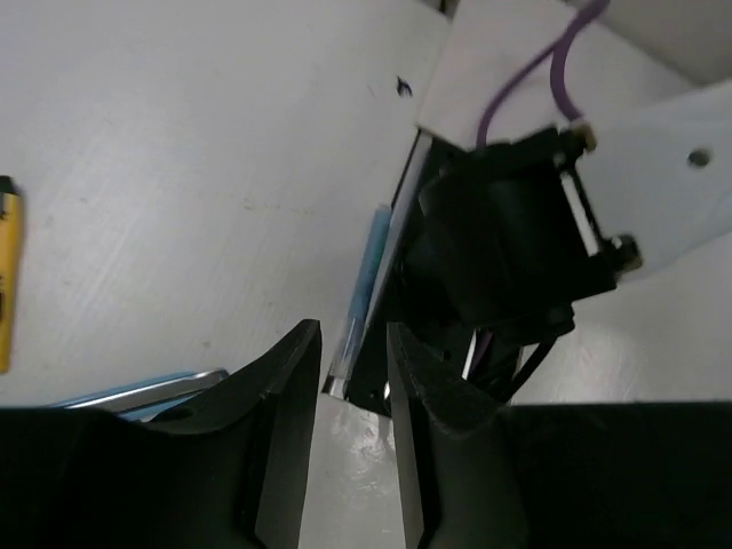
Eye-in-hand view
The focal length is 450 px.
Along the camera's viewing axis, the spot at pixel 18,379 is 22.7 centimetres out.
distance from the spot at pixel 175,195 to the spot at pixel 18,379 is roughly 12.7 centimetres
The camera is separated from the spot at pixel 53,320 by 23.7 centimetres.
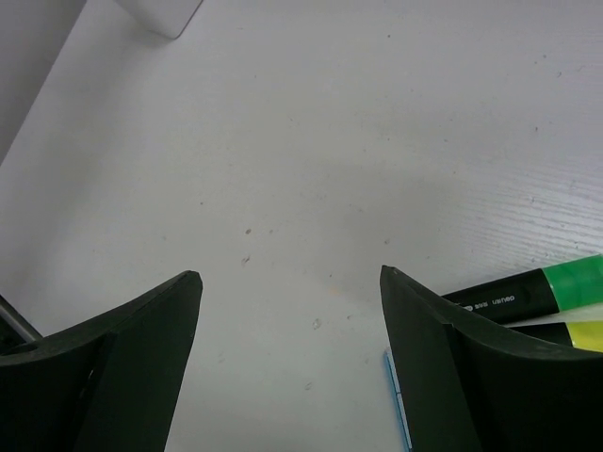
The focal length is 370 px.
Along the camera's viewing axis, the spot at pixel 362,234 is 29.4 centimetres out.
distance from the spot at pixel 453,418 to the spot at pixel 574,223 is roughly 21.1 centimetres
The camera is separated from the spot at pixel 468,254 by 25.5 centimetres.
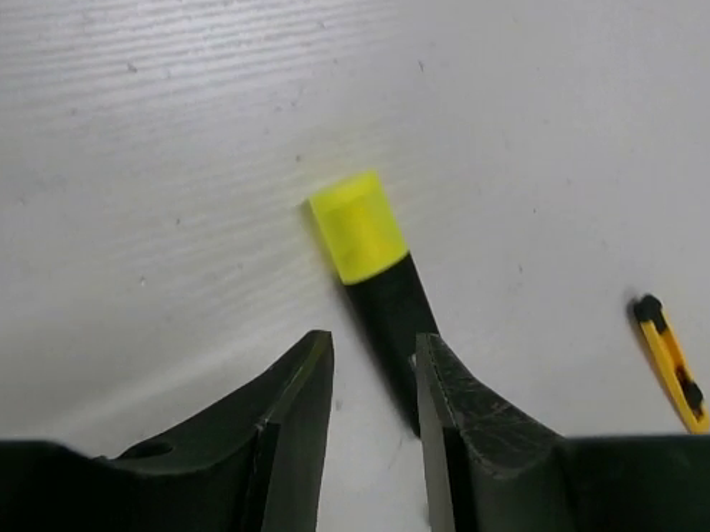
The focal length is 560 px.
Along the camera's viewing axis, the spot at pixel 91,17 is 16.8 centimetres out.
distance from the spot at pixel 91,17 to the spot at pixel 448,389 is roughly 14.9 centimetres
The camera is separated from the spot at pixel 155,387 by 18.4 centimetres.
